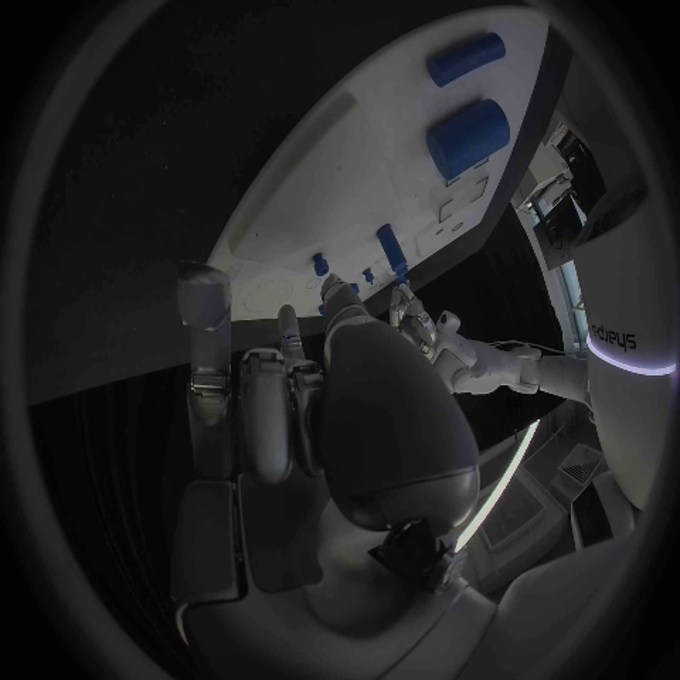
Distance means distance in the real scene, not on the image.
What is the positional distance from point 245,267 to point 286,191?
0.080 m

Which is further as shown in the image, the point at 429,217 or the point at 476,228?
the point at 476,228

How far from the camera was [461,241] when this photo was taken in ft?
1.300

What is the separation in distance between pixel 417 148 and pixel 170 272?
21.1 centimetres

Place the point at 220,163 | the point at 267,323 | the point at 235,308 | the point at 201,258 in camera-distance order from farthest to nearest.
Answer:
the point at 267,323 > the point at 235,308 > the point at 201,258 > the point at 220,163

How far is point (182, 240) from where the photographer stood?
0.100 metres

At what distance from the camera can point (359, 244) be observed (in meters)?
0.187

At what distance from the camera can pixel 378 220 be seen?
0.162 meters

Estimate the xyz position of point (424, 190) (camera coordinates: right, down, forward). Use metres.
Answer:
(0.095, -0.127, 0.166)

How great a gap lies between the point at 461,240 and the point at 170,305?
559 millimetres

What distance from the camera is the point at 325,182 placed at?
0.100 m

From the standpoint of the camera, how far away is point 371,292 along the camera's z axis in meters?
0.434

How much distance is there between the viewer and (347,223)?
5.79 inches

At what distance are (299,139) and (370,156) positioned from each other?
0.143 ft

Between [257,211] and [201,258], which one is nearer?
[257,211]

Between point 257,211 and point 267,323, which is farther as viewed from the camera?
point 267,323

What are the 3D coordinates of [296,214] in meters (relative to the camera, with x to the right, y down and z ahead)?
(-0.025, -0.066, 0.114)

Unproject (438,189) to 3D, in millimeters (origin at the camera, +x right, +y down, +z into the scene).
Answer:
(110, -128, 161)

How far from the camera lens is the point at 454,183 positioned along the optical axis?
0.479 ft

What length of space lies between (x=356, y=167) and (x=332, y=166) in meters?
0.018

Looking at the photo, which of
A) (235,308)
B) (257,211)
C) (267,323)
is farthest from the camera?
(267,323)

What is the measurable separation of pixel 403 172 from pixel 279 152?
0.351 ft

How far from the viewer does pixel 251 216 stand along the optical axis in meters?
0.102
